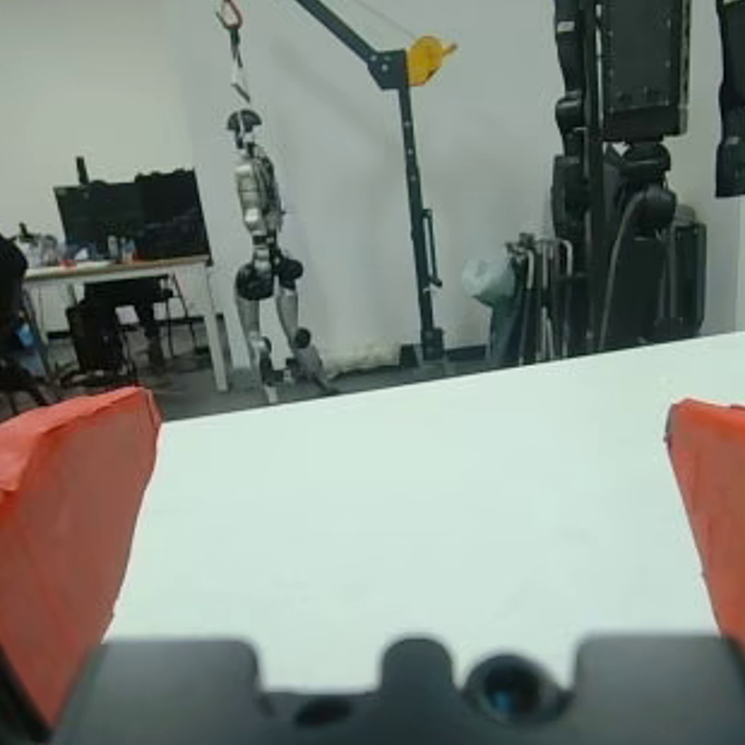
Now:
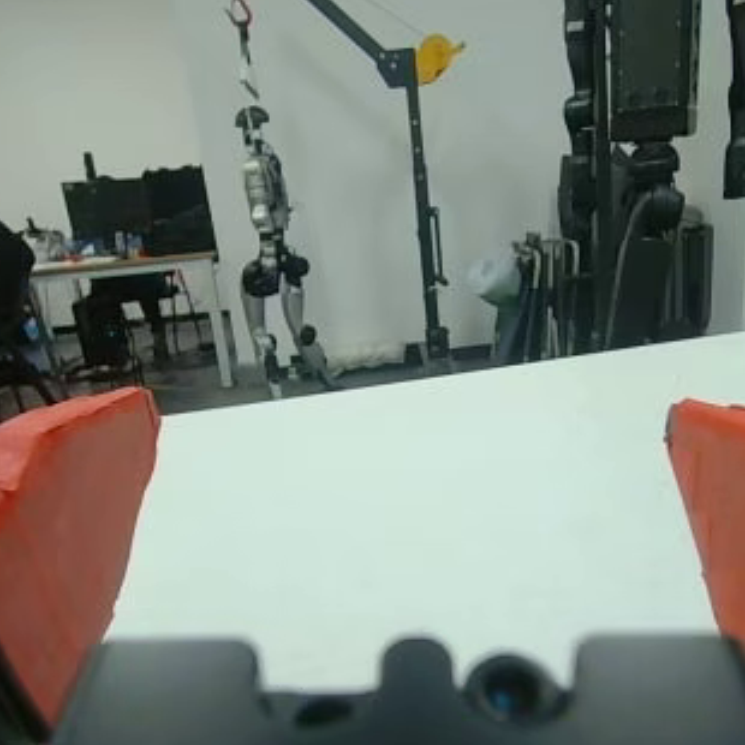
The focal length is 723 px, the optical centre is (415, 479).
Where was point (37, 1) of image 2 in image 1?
[27, 6]
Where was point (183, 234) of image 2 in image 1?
[177, 238]
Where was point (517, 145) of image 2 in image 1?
[510, 146]
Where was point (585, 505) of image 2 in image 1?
[581, 507]
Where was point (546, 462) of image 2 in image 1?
[542, 464]
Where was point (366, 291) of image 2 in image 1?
[360, 294]
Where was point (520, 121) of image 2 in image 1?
[512, 122]
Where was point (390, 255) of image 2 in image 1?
[384, 257]
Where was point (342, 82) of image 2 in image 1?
[334, 85]
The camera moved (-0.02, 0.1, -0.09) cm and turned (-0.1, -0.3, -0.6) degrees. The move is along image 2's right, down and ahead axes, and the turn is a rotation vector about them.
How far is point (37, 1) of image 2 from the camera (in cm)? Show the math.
In image 1: (27, 6)
Lens distortion: small
Corrected for the turn = (27, 6) rotated by (0.1, 0.3, 0.6) degrees = (36, 1)
Disparity in x = 36 - 37 = -1 px, too small to triangulate
Depth by eye ≈ 400.5 cm
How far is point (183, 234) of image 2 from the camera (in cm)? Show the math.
In image 1: (177, 238)
Lens distortion: small
Corrected for the turn = (177, 238) rotated by (0.1, 0.3, 0.6) degrees = (184, 235)
Disparity in x = 184 - 183 = 1 px, too small to triangulate
Depth by eye ≈ 321.5 cm
